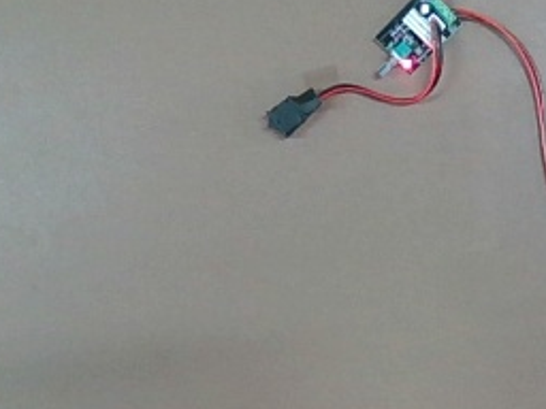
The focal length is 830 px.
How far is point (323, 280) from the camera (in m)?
0.590
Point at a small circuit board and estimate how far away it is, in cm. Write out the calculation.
Position in the image: (410, 37)
Edges: (380, 68), (445, 3)
Size in pixels = √((445 - 380)² + (68 - 3)²) = 92 px
Actual size ≈ 6.1 cm
Depth = focal length × actual size / size in pixels = 830 × 6.1 / 92 = 55.0 cm
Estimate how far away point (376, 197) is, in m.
0.583
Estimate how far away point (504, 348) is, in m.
0.593
